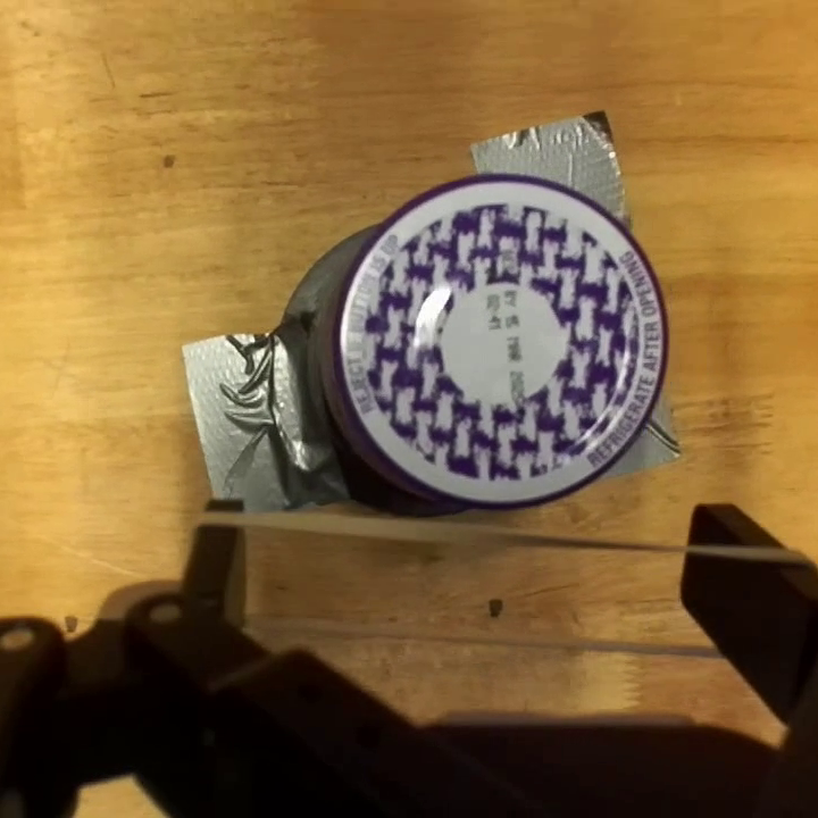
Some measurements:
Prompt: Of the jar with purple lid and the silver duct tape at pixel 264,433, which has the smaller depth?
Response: The jar with purple lid

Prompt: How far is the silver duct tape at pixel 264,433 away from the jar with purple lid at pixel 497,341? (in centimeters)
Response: 14.6 cm

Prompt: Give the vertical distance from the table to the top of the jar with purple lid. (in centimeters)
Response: 13.6 cm

